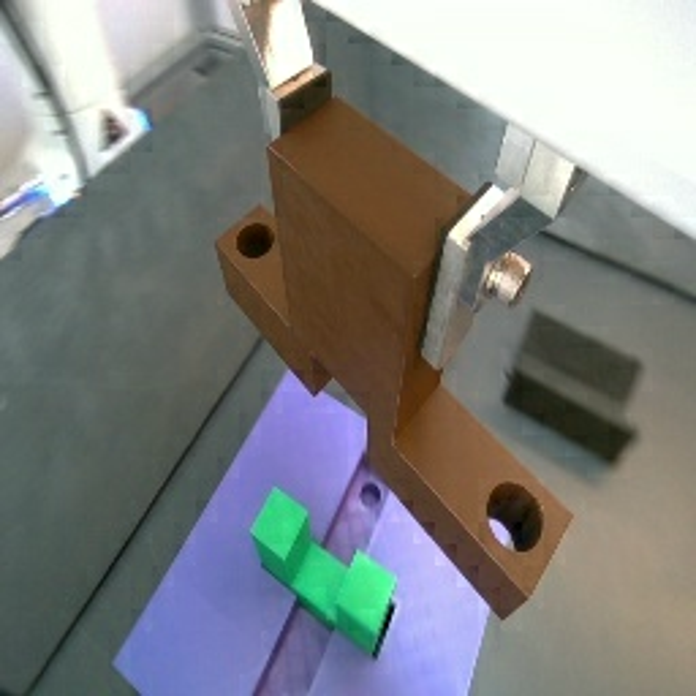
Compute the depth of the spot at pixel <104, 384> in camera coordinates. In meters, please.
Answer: Approximately 0.396 meters
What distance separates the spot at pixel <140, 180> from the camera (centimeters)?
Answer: Approximately 42.8 centimeters
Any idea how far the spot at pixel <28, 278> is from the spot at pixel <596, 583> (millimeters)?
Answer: Approximately 537 millimeters
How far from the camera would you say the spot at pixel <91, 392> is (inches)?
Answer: Approximately 15.3 inches
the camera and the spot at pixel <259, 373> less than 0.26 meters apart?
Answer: No
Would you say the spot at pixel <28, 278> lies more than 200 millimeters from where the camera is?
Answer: Yes
